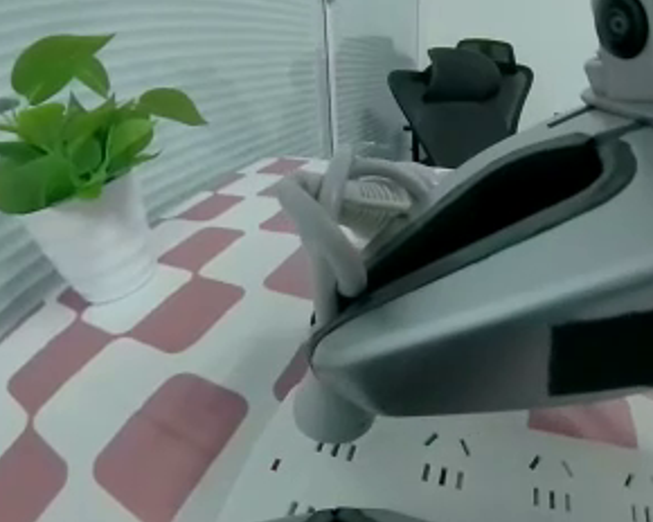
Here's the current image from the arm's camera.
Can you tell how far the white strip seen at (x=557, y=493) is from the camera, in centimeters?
9.1 centimeters

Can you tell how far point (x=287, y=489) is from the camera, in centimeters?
10.5 centimeters

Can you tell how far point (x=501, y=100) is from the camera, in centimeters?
120.3 centimeters

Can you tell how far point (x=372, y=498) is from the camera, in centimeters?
10.8 centimeters

